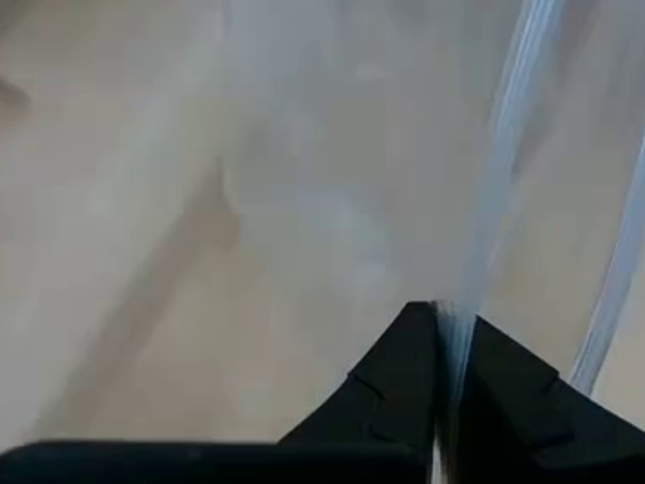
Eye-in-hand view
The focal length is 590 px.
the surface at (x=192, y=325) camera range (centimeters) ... 24.1
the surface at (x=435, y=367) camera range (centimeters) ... 8.1
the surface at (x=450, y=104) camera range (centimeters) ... 30.5
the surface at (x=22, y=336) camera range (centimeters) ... 22.3
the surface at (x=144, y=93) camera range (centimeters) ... 26.0
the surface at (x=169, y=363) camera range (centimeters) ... 23.5
